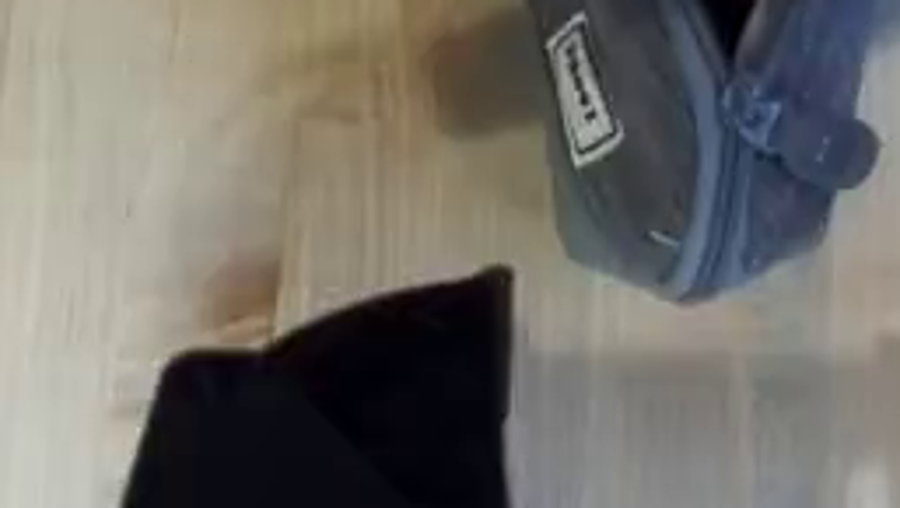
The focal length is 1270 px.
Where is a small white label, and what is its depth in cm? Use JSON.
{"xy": [586, 117], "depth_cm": 33.7}
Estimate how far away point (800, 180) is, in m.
0.320
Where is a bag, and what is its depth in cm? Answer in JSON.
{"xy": [712, 138], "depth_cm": 29.8}
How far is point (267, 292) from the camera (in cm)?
37.4
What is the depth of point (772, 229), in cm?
32.6
